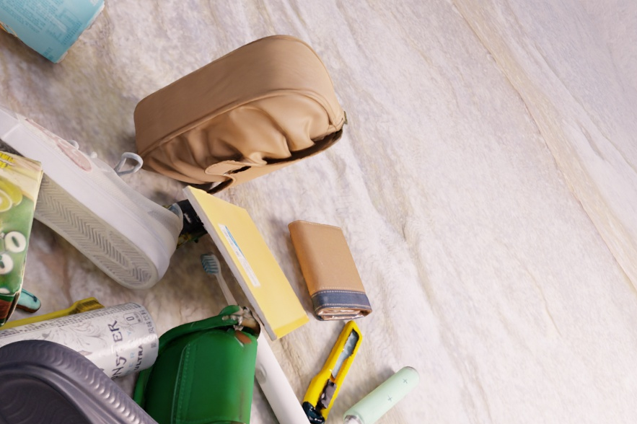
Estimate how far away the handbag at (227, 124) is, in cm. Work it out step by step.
Edges: (138, 154), (331, 77)
True span ~ 20.2 cm
Apparent span = sqrt((331 - 138)**2 + (154 - 77)**2) = 208 px
Focal length ~ 660 px
Distance = focal length * true span / apparent span = 660 * 20.2 / 208 = 64.1 cm
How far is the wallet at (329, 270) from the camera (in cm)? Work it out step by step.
Edges: (315, 222), (345, 319)
True span ~ 11.6 cm
Apparent span = sqrt((345 - 315)**2 + (319 - 222)**2) = 102 px
Distance = focal length * true span / apparent span = 660 * 11.6 / 102 = 75.1 cm
